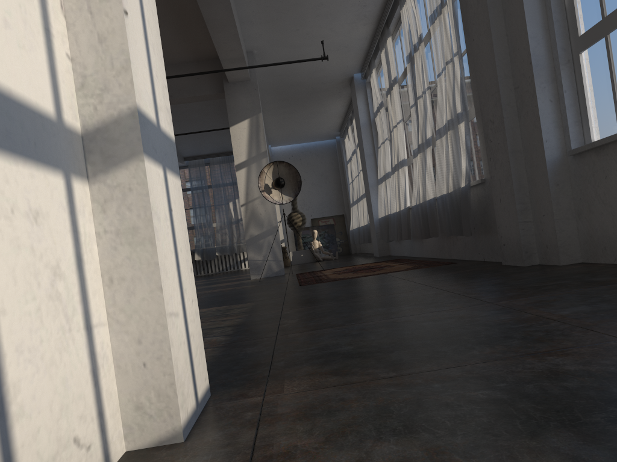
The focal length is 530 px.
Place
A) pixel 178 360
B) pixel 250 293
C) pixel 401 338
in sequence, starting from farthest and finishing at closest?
pixel 250 293 > pixel 401 338 > pixel 178 360

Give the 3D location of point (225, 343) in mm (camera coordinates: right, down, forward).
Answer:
(-527, 501, 2652)

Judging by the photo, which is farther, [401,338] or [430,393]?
[401,338]

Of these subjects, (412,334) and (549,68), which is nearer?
(412,334)

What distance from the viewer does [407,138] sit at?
353 inches

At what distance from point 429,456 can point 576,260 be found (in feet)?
11.8

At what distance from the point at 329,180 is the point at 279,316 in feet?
49.7

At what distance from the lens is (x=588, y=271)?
11.4 ft

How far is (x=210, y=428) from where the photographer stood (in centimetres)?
133

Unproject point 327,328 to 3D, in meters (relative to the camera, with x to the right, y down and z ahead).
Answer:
(-0.02, 0.43, 2.67)

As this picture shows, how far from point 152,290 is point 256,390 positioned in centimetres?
55

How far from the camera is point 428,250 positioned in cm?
818

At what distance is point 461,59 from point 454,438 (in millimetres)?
5172

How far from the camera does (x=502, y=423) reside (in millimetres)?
1092

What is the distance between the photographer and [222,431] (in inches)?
50.8

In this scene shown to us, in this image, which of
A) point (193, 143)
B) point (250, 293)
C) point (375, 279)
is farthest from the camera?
point (193, 143)

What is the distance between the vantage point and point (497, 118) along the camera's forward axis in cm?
462

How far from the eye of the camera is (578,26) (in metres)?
3.95

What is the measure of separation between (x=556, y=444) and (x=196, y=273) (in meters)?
17.4

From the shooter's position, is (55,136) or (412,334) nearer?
(55,136)

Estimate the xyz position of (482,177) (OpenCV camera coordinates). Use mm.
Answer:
(1651, -710, 5831)

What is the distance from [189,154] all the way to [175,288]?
1686cm

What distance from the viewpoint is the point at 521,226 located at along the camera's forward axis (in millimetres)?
4494
